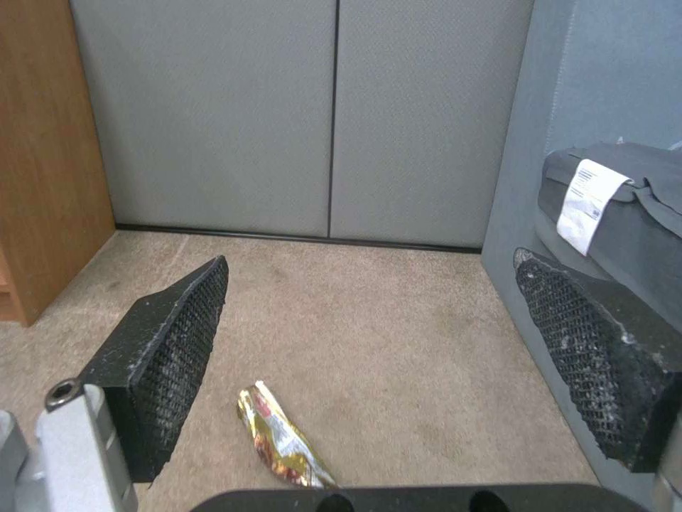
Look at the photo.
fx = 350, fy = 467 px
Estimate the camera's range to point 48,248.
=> 26.5in
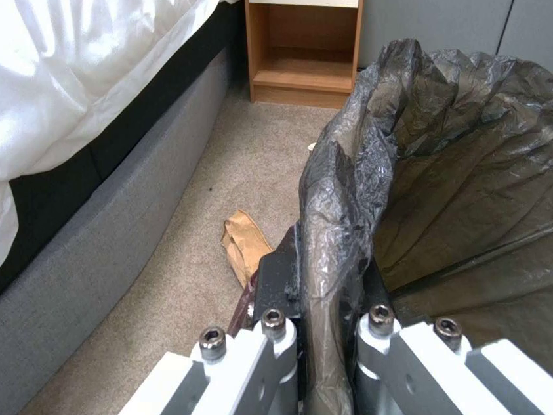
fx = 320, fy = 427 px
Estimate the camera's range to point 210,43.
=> 40.2in
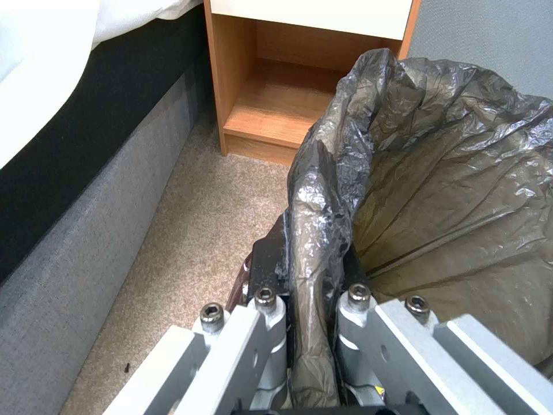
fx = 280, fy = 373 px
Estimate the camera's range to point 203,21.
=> 25.3in
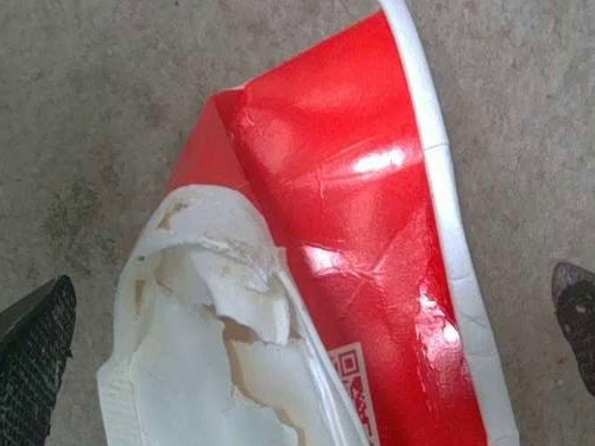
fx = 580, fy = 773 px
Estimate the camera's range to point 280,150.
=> 6.1in
